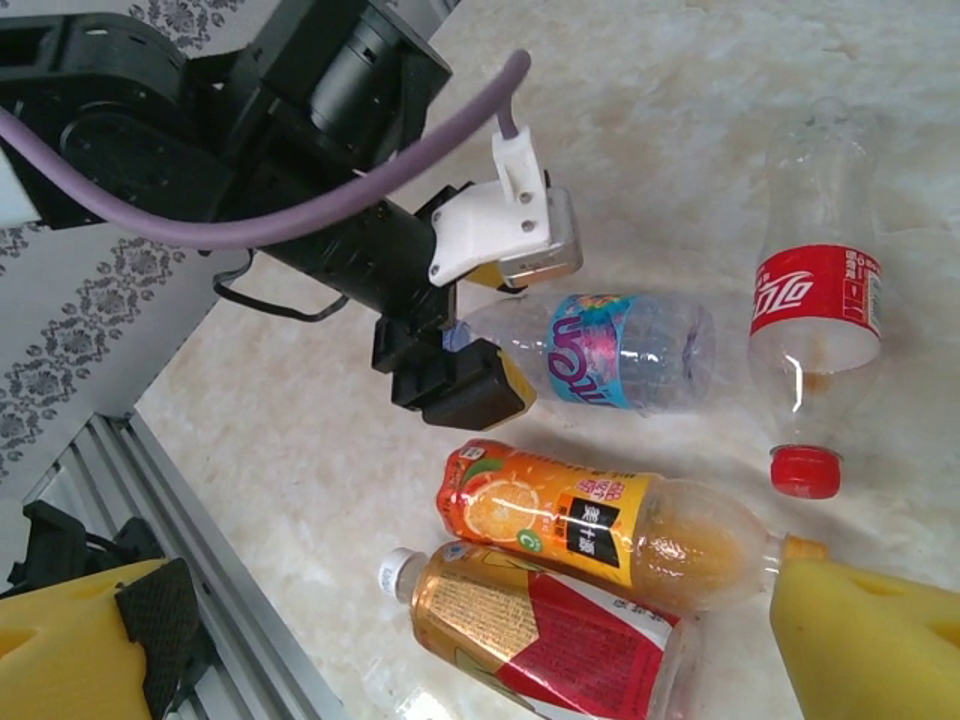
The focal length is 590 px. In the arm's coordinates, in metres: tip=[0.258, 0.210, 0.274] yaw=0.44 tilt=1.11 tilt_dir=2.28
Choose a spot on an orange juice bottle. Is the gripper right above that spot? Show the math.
Orange juice bottle: at (600, 518)
Going straight down, the gripper lands at: (735, 701)
Offset right in the picture ≈ -0.037 m
Offset up in the picture ≈ 0.081 m
Picture right, in the arm's axes = (cos(yaw), sin(yaw)) = (cos(0.44), sin(0.44)) = (0.905, 0.426)
Picture up, in the arm's axes = (-sin(yaw), cos(yaw)) = (-0.426, 0.905)
Move = offset right × picture right + offset up × picture up = -0.037 × (0.905, 0.426) + 0.081 × (-0.426, 0.905) = (-0.068, 0.058) m
Goal = tip + move = (0.258, 0.210) + (-0.068, 0.058) = (0.190, 0.268) m
Distance to move = √((-0.068)² + 0.058²) = 0.089 m
Lined up (within 0.02 m)? 0.089 ≥ 0.02, so no
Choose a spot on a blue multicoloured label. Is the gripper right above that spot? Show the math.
Blue multicoloured label: at (615, 353)
Going straight down, the gripper lands at: (735, 701)
Offset right in the picture ≈ -0.014 m
Offset up in the picture ≈ 0.168 m
Picture right, in the arm's axes = (cos(yaw), sin(yaw)) = (cos(0.44), sin(0.44)) = (0.905, 0.426)
Picture up, in the arm's axes = (-sin(yaw), cos(yaw)) = (-0.426, 0.905)
Move = offset right × picture right + offset up × picture up = -0.014 × (0.905, 0.426) + 0.168 × (-0.426, 0.905) = (-0.084, 0.146) m
Goal = tip + move = (0.258, 0.210) + (-0.084, 0.146) = (0.174, 0.356) m
Distance to move = √((-0.084)² + 0.146²) = 0.168 m
Lined up (within 0.02 m)? 0.168 ≥ 0.02, so no
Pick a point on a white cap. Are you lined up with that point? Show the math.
White cap: at (393, 572)
Going straight down, the gripper lands at: (735, 701)
Offset right in the picture ≈ -0.171 m
Offset up in the picture ≈ 0.074 m
Picture right, in the arm's axes = (cos(yaw), sin(yaw)) = (cos(0.44), sin(0.44)) = (0.905, 0.426)
Picture up, in the arm's axes = (-sin(yaw), cos(yaw)) = (-0.426, 0.905)
Move = offset right × picture right + offset up × picture up = -0.171 × (0.905, 0.426) + 0.074 × (-0.426, 0.905) = (-0.186, -0.006) m
Goal = tip + move = (0.258, 0.210) + (-0.186, -0.006) = (0.072, 0.204) m
Distance to move = √((-0.186)² + (-0.006)²) = 0.186 m
Lined up (within 0.02 m)? 0.186 ≥ 0.02, so no
